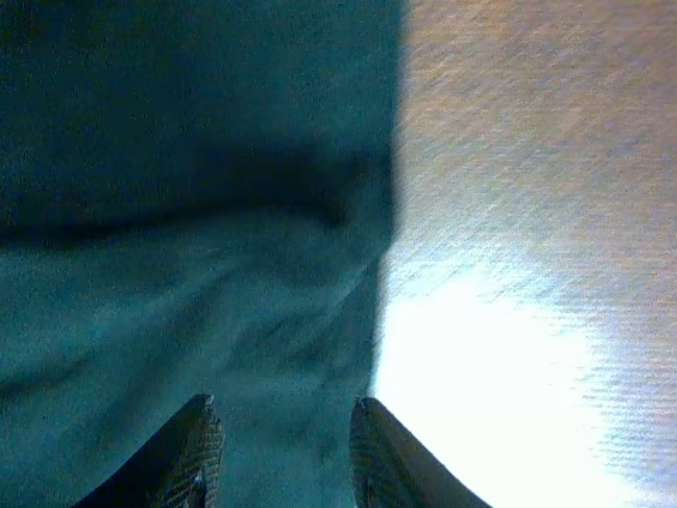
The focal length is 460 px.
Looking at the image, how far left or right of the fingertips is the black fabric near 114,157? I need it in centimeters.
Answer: left: 4.7 cm
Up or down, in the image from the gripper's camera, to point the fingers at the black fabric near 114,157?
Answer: up
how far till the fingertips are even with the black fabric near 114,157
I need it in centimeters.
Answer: 5.2 cm
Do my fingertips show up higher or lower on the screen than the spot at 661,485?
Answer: higher
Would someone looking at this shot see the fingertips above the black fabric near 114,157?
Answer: no
